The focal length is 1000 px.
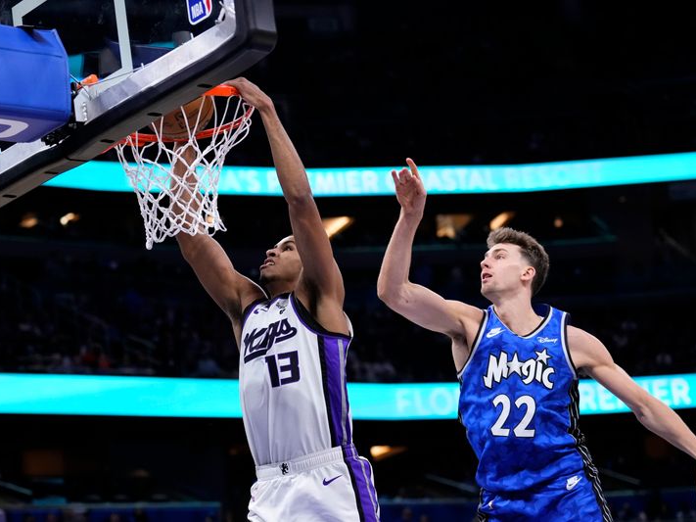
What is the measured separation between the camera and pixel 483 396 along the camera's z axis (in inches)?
176

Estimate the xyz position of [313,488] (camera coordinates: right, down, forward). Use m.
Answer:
(-0.14, 0.92, 4.07)

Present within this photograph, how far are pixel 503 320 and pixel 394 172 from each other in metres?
0.98

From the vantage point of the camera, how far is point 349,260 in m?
23.5

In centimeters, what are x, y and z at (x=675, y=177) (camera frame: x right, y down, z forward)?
(723, -183, 2200)

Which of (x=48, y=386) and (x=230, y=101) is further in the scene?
(x=48, y=386)

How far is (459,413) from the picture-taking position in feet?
15.3

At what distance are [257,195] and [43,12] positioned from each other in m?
16.8

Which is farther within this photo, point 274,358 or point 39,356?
point 39,356

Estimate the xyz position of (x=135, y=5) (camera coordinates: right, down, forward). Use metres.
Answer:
(-0.82, -0.98, 3.87)

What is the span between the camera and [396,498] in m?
19.7

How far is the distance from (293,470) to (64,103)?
1.73 metres

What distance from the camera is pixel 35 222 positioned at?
21857 millimetres

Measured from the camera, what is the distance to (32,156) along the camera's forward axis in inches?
162

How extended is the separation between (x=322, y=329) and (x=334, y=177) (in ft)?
55.6

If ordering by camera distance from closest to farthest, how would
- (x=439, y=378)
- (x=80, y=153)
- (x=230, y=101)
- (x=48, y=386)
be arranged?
(x=80, y=153), (x=230, y=101), (x=48, y=386), (x=439, y=378)

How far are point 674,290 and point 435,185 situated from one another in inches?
240

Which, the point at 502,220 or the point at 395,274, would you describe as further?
the point at 502,220

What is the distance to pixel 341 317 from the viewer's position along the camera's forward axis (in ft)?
14.3

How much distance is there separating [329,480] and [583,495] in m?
1.11

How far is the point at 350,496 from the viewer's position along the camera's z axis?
4106mm

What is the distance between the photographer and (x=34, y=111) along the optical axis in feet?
12.6

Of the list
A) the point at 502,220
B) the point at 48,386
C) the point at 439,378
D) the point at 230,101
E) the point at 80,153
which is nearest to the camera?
the point at 80,153
